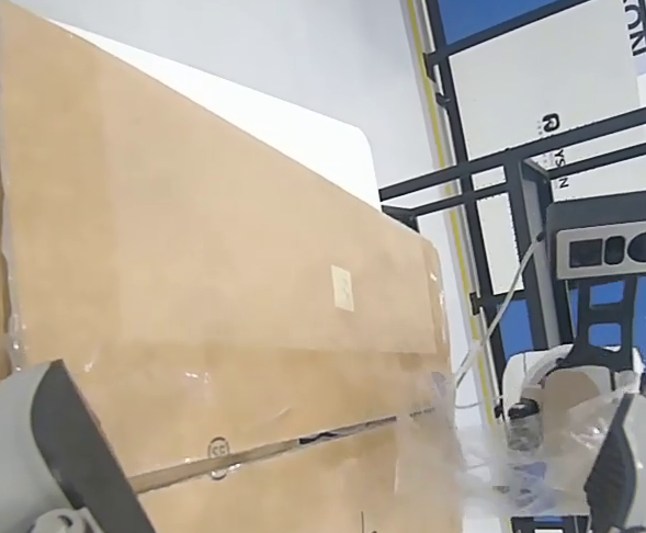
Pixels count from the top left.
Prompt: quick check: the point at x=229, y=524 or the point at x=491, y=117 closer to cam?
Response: point at x=229, y=524

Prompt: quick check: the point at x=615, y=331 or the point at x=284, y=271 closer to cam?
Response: point at x=284, y=271

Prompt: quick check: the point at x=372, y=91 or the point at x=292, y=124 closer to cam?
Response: point at x=292, y=124

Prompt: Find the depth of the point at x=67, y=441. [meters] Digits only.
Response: 0.090

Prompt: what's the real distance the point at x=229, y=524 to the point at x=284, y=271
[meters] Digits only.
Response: 0.098

